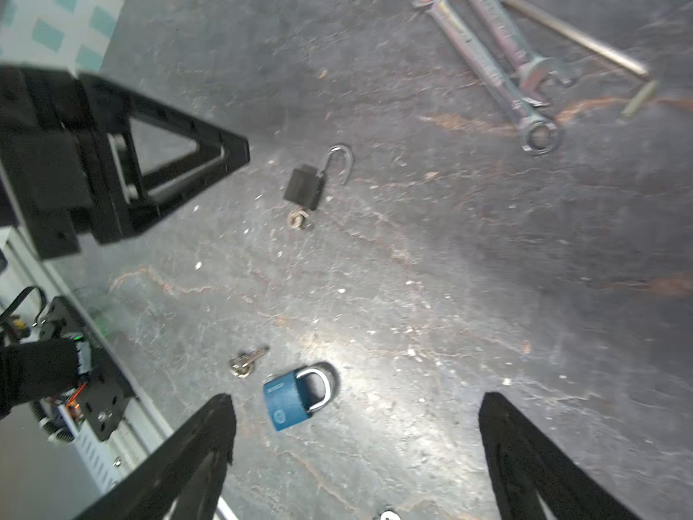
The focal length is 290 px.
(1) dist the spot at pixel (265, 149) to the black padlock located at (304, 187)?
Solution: 0.067 metres
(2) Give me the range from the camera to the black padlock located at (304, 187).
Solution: 0.263 metres
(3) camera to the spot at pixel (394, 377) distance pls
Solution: 0.223 metres
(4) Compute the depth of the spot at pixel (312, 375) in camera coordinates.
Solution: 0.253 metres
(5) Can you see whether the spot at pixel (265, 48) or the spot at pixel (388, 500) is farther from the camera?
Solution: the spot at pixel (265, 48)
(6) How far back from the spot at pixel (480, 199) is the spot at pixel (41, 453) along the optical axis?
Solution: 0.215 metres
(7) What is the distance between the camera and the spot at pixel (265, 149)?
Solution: 0.291 metres
